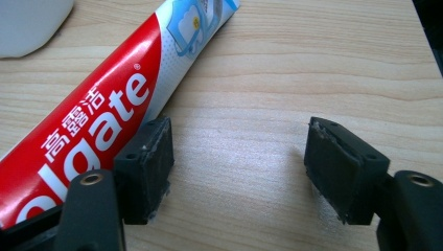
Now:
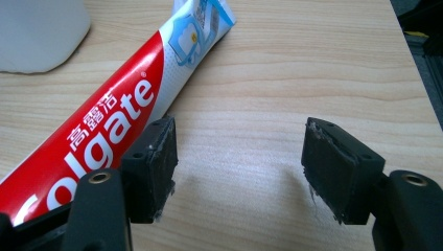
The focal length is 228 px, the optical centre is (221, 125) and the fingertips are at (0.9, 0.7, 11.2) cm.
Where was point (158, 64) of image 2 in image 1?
[154, 54]
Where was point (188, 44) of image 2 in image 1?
[189, 30]
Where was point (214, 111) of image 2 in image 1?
[216, 107]
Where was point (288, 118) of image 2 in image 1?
[300, 118]
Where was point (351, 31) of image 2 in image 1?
[366, 21]
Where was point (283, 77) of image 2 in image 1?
[293, 71]
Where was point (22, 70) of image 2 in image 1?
out of view
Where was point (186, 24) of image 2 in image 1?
[187, 6]
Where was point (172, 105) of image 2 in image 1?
[170, 100]
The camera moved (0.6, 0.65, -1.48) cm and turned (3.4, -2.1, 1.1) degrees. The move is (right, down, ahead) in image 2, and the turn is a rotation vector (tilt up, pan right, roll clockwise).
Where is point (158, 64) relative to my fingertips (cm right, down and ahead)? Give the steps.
In image 1: (154, 54)
Lens distortion: small
Without the rotation = (154, 54) rotated by (-3.4, 2.1, -1.1) degrees = (163, 70)
Parallax in y = 70 - 64 = 6 px, too small to triangulate
Depth by eye ≈ 10.7 cm
Right of the camera = (x - centre x) × depth / focal length = (158 - 221) × 10.7 / 228 = -3.0 cm
Down from the camera = (y - centre y) × depth / focal length = (64 - 125) × 10.7 / 228 = -2.9 cm
From the fingertips = (right, down, depth) - fingertips = (-3.0, -2.9, 10.7) - (0.9, 0.7, 11.2) = (-3.9, -3.6, -0.5) cm
Would closing now pinch that exact spot? no
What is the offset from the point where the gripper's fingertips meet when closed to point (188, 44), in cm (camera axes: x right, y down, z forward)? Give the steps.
In image 1: (189, 30)
Lens distortion: small
Without the rotation = (189, 30) rotated by (-3.4, 2.1, -1.1) degrees = (196, 46)
Parallax in x = 196 - 188 = 8 px, too small to triangulate
Depth by eye ≈ 12.1 cm
Right of the camera = (x - centre x) × depth / focal length = (188 - 221) × 12.1 / 228 = -1.8 cm
Down from the camera = (y - centre y) × depth / focal length = (44 - 125) × 12.1 / 228 = -4.3 cm
From the fingertips = (right, down, depth) - fingertips = (-1.8, -4.3, 12.1) - (0.9, 0.7, 11.2) = (-2.7, -5.0, 0.9) cm
Would closing now pinch that exact spot? no
